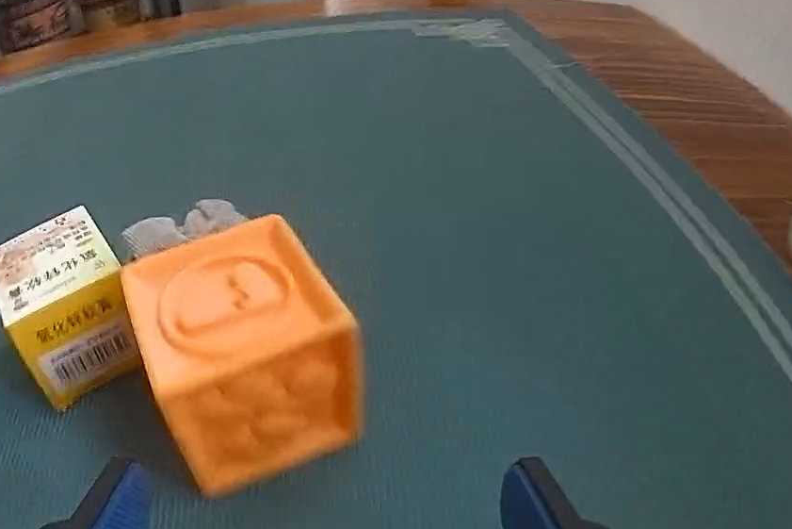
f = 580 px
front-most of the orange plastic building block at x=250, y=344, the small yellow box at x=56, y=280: the orange plastic building block
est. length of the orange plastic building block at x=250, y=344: 7.4 cm
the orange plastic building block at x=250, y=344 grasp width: 5.2 cm
